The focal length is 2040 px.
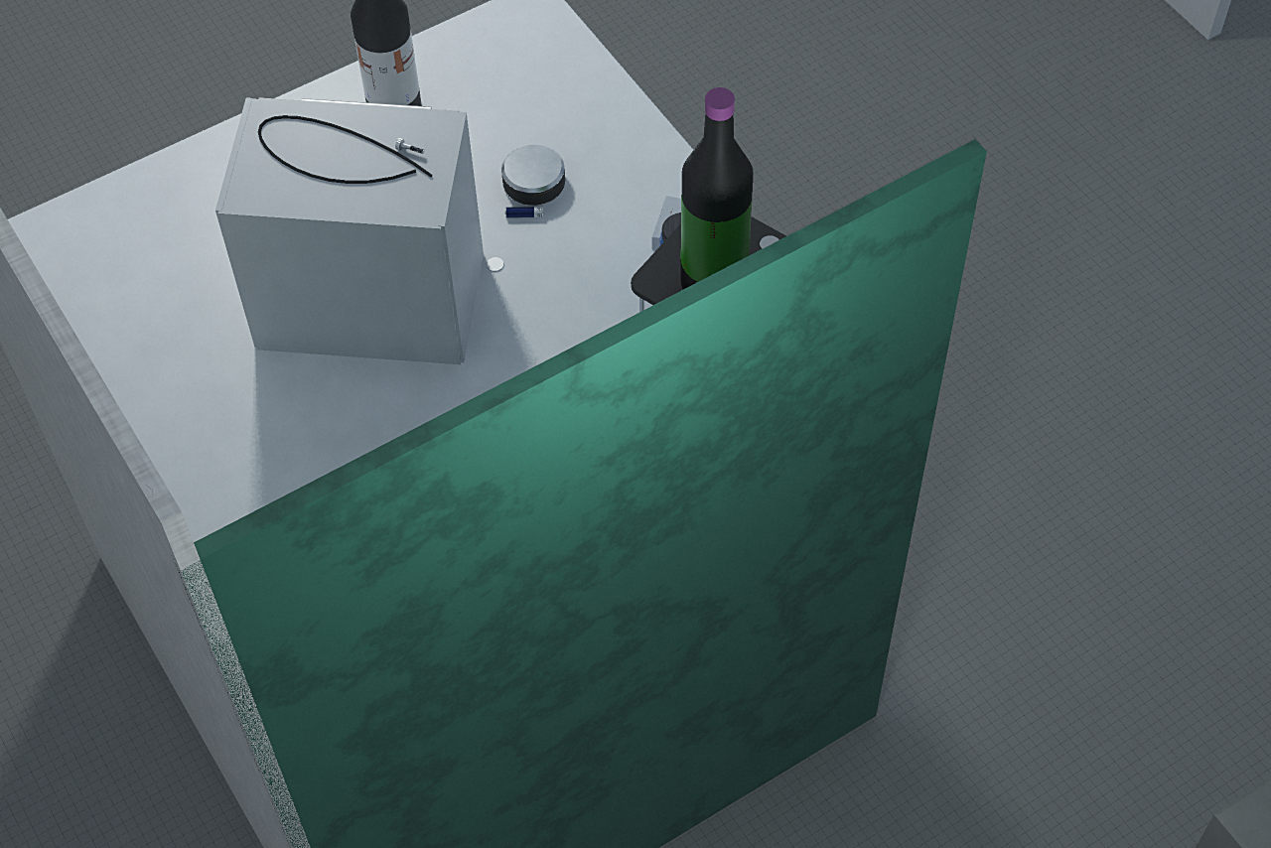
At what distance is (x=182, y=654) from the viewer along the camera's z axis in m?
2.57

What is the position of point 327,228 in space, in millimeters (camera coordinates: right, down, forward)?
(-363, -230, 2400)

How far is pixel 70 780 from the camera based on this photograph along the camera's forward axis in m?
3.23

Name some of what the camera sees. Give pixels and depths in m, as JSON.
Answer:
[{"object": "bottle", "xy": [715, 196], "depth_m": 2.138}]

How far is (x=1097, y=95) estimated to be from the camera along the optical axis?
157.52 inches

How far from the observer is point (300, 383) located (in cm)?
259.4

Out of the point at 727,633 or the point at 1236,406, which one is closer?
the point at 727,633

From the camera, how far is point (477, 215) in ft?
8.62

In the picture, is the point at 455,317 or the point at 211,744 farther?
the point at 211,744

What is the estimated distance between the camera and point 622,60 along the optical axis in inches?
160.25

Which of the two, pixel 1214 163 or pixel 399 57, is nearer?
pixel 399 57

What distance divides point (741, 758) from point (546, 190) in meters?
0.92

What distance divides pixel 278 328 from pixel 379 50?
1.342ft

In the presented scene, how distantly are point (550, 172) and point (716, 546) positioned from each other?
59.3 cm

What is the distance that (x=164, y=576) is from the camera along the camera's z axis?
2129 millimetres

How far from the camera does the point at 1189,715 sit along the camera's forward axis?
3.26 meters

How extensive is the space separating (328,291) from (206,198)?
363 millimetres

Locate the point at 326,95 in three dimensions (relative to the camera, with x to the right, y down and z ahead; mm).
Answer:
(-435, -461, 2867)
